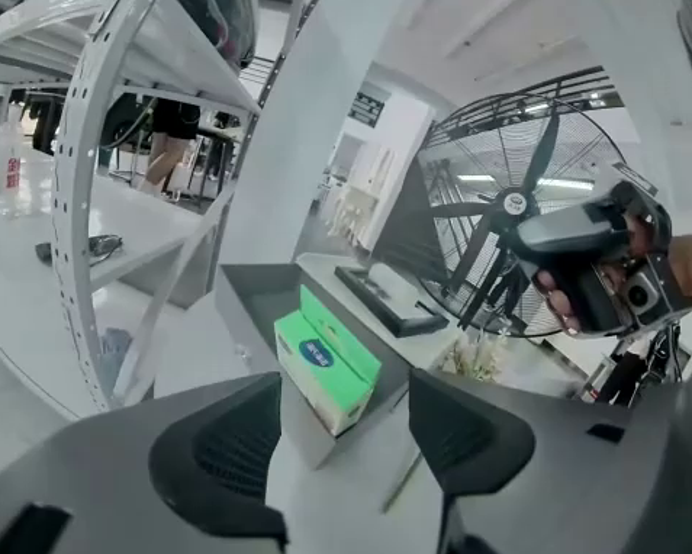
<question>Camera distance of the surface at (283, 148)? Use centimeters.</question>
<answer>About 54.3 centimeters</answer>
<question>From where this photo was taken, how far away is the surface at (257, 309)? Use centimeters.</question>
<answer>About 29.1 centimeters</answer>
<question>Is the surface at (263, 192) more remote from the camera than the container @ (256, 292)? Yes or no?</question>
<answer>Yes</answer>
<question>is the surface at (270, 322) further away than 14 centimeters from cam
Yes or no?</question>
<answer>Yes</answer>
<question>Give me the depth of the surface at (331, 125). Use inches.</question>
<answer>About 21.6 inches</answer>
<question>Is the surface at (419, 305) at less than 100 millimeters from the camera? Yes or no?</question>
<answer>No</answer>
